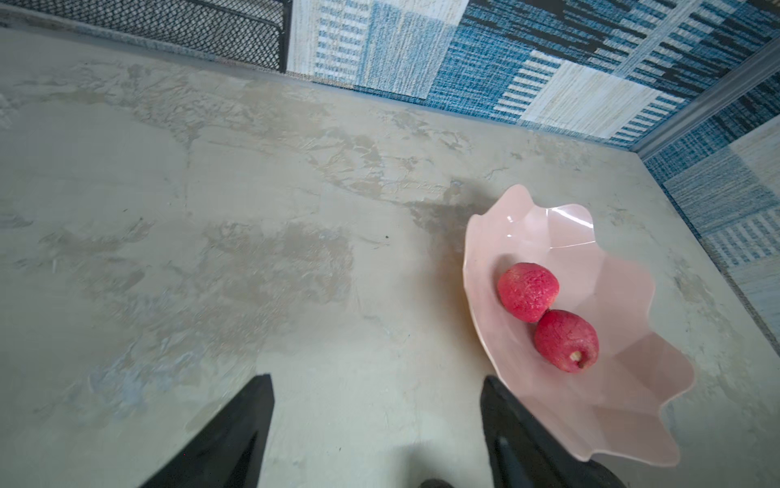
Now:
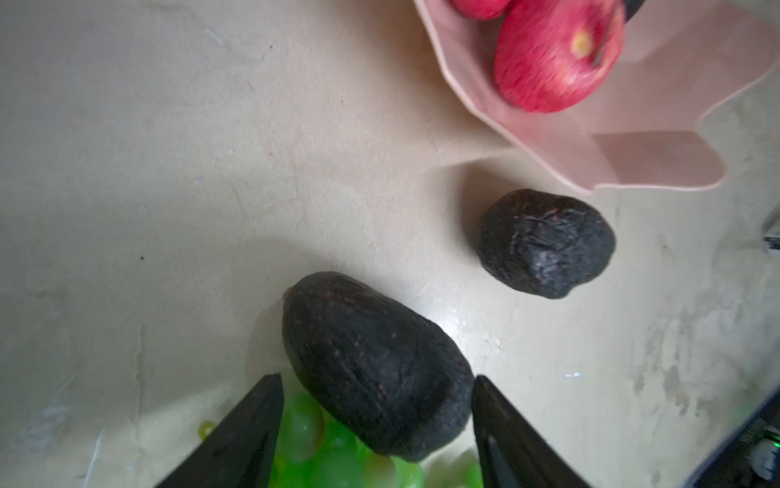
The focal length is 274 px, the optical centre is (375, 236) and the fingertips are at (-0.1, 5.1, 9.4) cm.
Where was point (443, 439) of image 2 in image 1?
out of view
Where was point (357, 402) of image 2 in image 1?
out of view
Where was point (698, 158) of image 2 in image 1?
[660, 440]
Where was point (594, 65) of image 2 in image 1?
[581, 367]
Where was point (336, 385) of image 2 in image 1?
out of view
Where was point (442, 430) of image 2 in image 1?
out of view
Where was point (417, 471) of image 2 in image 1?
out of view
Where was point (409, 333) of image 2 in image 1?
out of view
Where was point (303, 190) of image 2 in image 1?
[418, 417]
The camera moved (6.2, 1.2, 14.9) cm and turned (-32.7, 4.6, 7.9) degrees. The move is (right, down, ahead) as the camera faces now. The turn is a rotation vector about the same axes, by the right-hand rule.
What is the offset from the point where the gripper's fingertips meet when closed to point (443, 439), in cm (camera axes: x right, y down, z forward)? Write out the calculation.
Same point in image 1: out of view, so can't triangulate
Depth ≈ 10.7 cm
Right of the camera ≈ 2.7 cm
Down from the camera ≈ 7.5 cm
From the fingertips = (right, down, depth) - fingertips = (2.7, 7.5, 10.7) - (-0.1, 5.1, 9.4) = (2.8, 2.4, 1.3) cm
Between the fingers? no
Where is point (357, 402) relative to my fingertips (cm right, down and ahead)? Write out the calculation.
Same point in image 1: out of view, so can't triangulate
Depth ≈ 9.7 cm
Right of the camera ≈ -0.7 cm
Down from the camera ≈ 5.5 cm
From the fingertips = (right, down, depth) - fingertips = (-0.7, 5.5, 9.7) - (-0.1, 5.1, 9.4) = (-0.6, 0.4, 0.3) cm
Between the fingers? yes
